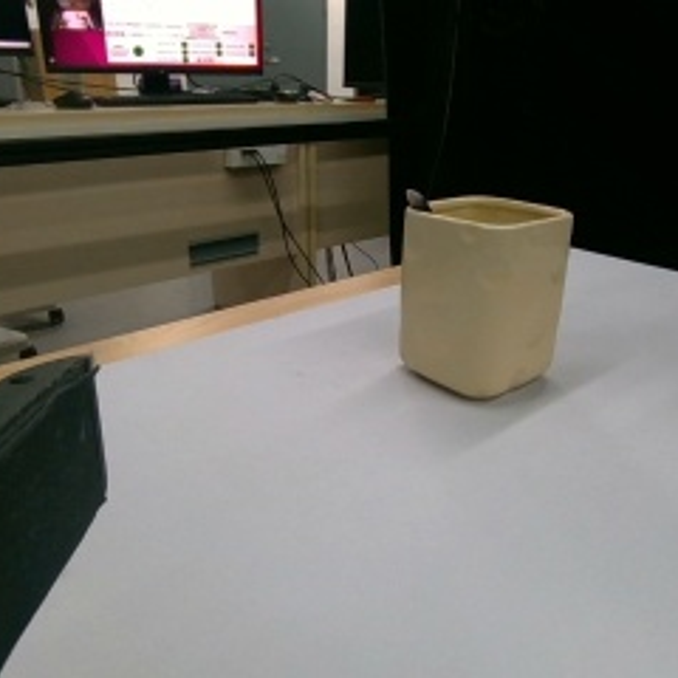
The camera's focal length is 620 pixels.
With image x growing to the right, if the target is the monitor at pixel (156, 32) and the gripper is at the cup at pixel (484, 295), is the error (target x minus gripper x) positive or negative? Negative.
If the photo were rotated 180 degrees, would the monitor at pixel (156, 32) be to the left or right of the cup at pixel (484, 295)? Right.
